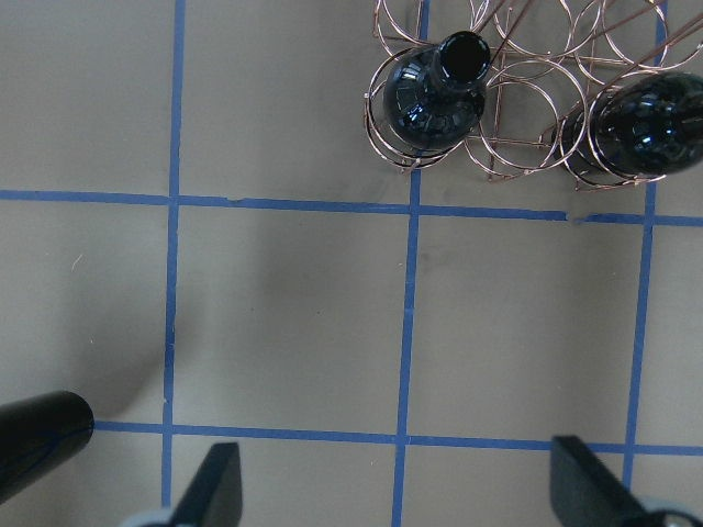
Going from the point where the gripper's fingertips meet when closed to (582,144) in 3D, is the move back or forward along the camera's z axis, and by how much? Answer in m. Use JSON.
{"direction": "forward", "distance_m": 0.263}

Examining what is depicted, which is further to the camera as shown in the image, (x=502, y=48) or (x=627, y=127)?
(x=502, y=48)

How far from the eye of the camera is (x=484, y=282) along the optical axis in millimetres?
519

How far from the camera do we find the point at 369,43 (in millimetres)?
504

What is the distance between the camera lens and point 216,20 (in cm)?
50.3

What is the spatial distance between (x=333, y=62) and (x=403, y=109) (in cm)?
20.0

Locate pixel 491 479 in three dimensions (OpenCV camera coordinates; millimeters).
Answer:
(140, 230, 532)

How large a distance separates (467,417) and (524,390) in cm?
6.6

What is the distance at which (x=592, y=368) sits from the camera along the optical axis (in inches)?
20.63

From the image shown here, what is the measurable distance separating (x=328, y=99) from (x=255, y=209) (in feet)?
0.436

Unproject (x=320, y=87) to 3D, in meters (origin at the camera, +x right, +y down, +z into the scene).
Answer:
(-0.038, -0.173, 0.507)

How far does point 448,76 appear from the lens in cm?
25.6

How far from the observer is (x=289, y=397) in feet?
1.734

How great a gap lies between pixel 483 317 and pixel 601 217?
156 millimetres

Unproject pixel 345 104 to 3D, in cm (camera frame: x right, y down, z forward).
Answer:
(-1.3, -15.6, 50.8)

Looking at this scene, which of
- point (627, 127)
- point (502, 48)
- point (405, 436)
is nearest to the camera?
point (627, 127)

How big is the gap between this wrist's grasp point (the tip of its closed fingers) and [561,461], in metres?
0.050

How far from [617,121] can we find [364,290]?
0.272 m

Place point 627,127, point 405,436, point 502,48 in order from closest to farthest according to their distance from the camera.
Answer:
point 627,127
point 502,48
point 405,436

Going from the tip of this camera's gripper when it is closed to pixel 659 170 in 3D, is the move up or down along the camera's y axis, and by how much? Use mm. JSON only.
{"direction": "up", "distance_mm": 123}

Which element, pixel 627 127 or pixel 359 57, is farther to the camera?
pixel 359 57

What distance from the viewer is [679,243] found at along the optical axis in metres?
0.515

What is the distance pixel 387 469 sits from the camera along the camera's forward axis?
53.3 cm

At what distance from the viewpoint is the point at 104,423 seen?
0.532 meters

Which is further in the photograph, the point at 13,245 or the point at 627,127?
the point at 13,245

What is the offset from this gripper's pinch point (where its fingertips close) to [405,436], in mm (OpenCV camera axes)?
(39, 124, 371)

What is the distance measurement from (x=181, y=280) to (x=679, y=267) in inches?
20.06
